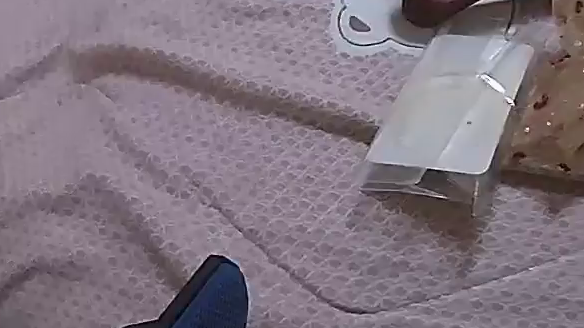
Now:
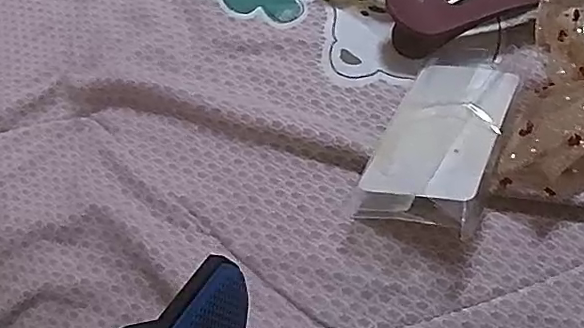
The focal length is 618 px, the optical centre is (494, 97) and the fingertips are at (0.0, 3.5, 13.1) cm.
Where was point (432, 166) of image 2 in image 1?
[444, 138]
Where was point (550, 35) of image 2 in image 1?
[566, 6]
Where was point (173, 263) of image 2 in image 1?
[173, 236]
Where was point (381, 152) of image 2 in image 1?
[391, 123]
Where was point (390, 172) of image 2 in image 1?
[400, 143]
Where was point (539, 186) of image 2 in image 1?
[553, 161]
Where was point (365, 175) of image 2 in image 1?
[374, 146]
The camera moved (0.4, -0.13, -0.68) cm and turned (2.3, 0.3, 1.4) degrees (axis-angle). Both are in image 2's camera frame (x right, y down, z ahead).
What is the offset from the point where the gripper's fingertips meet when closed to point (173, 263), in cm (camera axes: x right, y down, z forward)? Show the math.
In image 1: (173, 236)
Lens distortion: too large to triangulate
Depth by eye ≈ 17.8 cm
Right of the camera ≈ -10.5 cm
Down from the camera ≈ 5.5 cm
From the fingertips = (right, down, depth) - fingertips = (-10.5, 5.5, 17.8) - (0.0, 3.5, 13.1) = (-10.5, 2.0, 4.7) cm
Is that point where the fingertips would close? no
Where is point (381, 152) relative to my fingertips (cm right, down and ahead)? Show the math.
In image 1: (391, 123)
Lens distortion: small
With the camera's turn undone = (391, 123) rotated by (-2.3, -0.3, -1.4) degrees = (388, 150)
Disparity in x = 388 - 381 = 7 px, too small to triangulate
Depth by eye ≈ 20.6 cm
Right of the camera = (x - centre x) × depth / focal length = (381 - 494) × 20.6 / 618 = -3.8 cm
Down from the camera = (y - centre y) × depth / focal length = (152 - 97) × 20.6 / 618 = 1.8 cm
From the fingertips = (right, down, depth) - fingertips = (-3.8, 1.8, 20.6) - (0.0, 3.5, 13.1) = (-3.8, -1.7, 7.5) cm
Is that point where the fingertips would close? no
